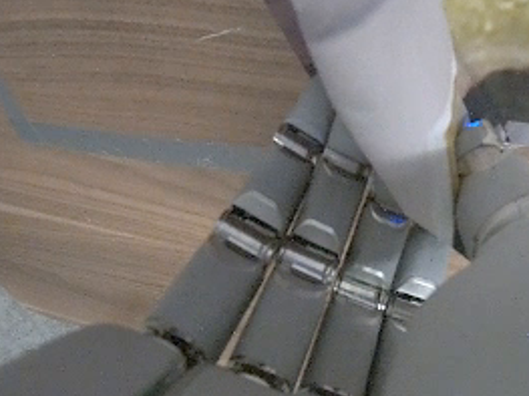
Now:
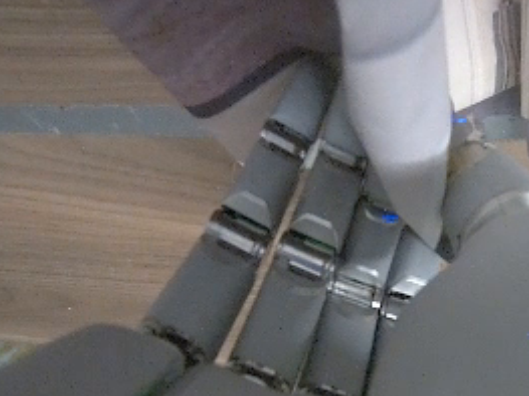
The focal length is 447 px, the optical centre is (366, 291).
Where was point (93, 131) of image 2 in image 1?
hidden
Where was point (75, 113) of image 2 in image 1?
hidden
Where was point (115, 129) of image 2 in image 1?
hidden
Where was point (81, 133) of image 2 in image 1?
hidden
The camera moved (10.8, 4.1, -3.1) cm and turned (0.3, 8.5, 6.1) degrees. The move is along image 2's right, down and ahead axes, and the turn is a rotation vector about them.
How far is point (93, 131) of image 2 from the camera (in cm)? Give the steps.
Match in image 1: hidden, so can't triangulate
Depth by eye ~ 29.3 cm
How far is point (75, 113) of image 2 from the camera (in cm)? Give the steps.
Match in image 1: hidden, so can't triangulate
Depth by eye ~ 28.5 cm
